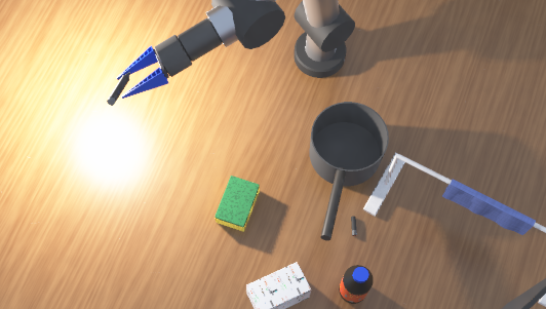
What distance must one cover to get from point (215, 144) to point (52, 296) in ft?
1.663

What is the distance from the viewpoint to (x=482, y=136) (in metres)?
1.684

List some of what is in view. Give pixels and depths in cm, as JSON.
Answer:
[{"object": "box", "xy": [278, 291], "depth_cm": 144.8}, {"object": "bottle", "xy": [355, 283], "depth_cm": 141.7}, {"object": "pot", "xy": [347, 148], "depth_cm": 166.2}, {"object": "sponge", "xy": [237, 203], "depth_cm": 156.5}]

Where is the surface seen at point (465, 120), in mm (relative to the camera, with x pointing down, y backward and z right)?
(-79, -1700, 451)

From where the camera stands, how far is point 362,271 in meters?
1.405

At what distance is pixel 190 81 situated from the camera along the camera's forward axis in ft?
5.690

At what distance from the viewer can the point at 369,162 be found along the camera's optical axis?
1648 millimetres

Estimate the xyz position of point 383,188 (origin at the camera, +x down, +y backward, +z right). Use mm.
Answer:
(77, -1614, 248)

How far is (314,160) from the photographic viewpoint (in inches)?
63.13

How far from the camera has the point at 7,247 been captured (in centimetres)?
155.3

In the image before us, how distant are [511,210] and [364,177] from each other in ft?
1.052

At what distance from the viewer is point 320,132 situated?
66.03 inches

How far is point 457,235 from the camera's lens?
5.194 ft

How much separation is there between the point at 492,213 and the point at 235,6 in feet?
2.177
